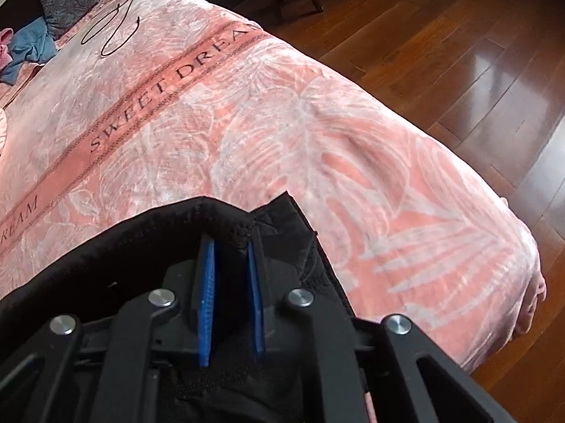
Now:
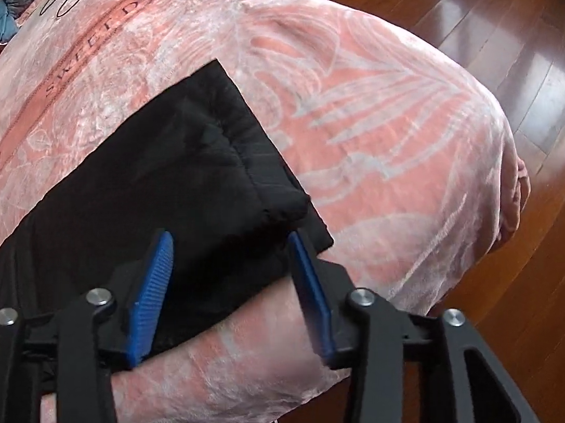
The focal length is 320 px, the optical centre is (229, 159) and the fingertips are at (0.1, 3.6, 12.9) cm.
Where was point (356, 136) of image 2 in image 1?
[414, 287]
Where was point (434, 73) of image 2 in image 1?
[488, 225]
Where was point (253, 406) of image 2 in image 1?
out of view
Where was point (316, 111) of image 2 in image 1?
[382, 256]
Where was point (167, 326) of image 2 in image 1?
out of view
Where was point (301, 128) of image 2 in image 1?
[367, 271]
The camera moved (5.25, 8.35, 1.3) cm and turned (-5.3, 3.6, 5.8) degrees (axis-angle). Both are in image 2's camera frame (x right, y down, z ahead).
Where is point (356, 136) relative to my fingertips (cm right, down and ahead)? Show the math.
In image 1: (414, 287)
Lens distortion: too large to triangulate
Depth: about 21.3 cm
Right of the camera: about 8.9 cm
Down from the camera: about -1.7 cm
From the fingertips = (right, down, depth) - fingertips = (8.9, -1.7, 21.3) - (0.1, 3.6, 12.9) = (8.8, -5.3, 8.4) cm
Between the fingers? no
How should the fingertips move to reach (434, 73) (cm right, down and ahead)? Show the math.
In image 1: (488, 225)
Lens distortion: too large to triangulate
Depth: about 20.9 cm
Right of the camera: about 16.2 cm
Down from the camera: about -6.8 cm
From the fingertips = (right, down, depth) - fingertips = (16.2, -6.8, 20.9) - (0.1, 3.6, 12.9) = (16.1, -10.4, 8.0) cm
Between the fingers? no
